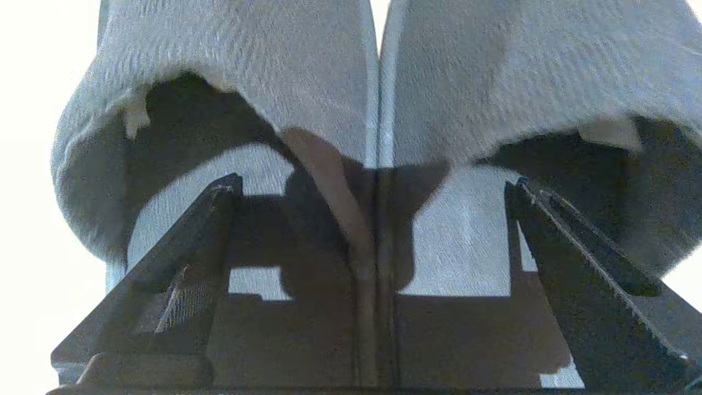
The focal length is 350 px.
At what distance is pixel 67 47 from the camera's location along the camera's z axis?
133 millimetres

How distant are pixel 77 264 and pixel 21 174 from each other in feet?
0.124

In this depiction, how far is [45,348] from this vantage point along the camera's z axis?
110 millimetres

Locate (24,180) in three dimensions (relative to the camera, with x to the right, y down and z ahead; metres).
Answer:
(-0.112, -0.006, 0.121)

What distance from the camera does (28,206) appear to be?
4.68 inches

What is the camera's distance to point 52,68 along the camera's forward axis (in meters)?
0.130

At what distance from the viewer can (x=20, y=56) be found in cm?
13.0

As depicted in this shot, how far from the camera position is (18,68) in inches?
5.09

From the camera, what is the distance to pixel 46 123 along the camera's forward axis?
126 millimetres

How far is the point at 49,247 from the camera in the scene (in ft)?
0.382

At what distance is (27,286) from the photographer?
0.113 meters

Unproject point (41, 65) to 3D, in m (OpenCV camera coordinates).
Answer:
(-0.115, -0.049, 0.130)

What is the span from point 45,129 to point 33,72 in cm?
2.3

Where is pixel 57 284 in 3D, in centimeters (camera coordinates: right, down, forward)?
(-9.6, 2.8, 11.4)
